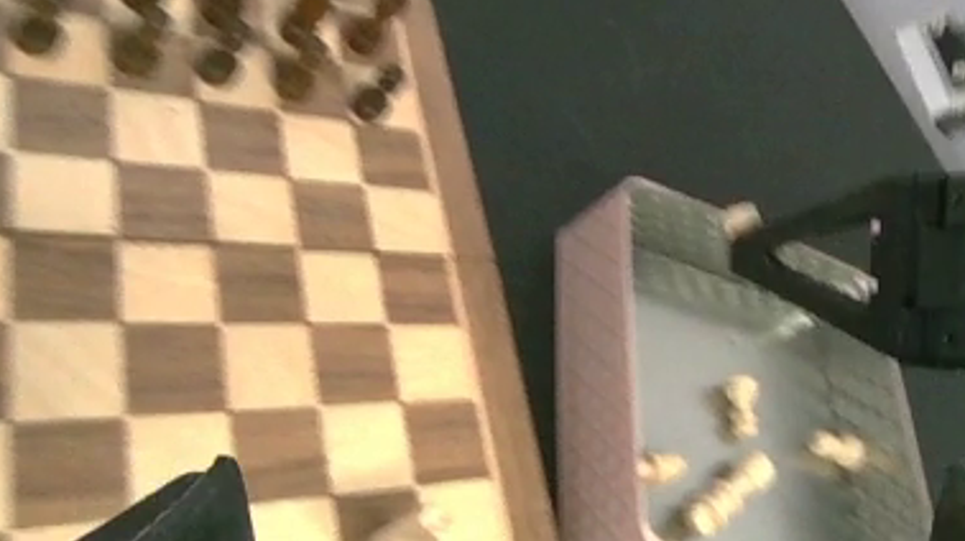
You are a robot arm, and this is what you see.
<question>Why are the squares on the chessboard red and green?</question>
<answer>They aren't red and green; the squares are light and dark brown.</answer>
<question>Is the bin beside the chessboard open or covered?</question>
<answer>The bin is open at the top.</answer>
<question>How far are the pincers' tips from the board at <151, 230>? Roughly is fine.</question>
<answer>27 centimeters</answer>
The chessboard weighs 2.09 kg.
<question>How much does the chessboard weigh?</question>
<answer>2.09 kg</answer>
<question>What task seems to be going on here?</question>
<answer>Light chess pieces seem to be being moved between a bin and a chessboard.</answer>
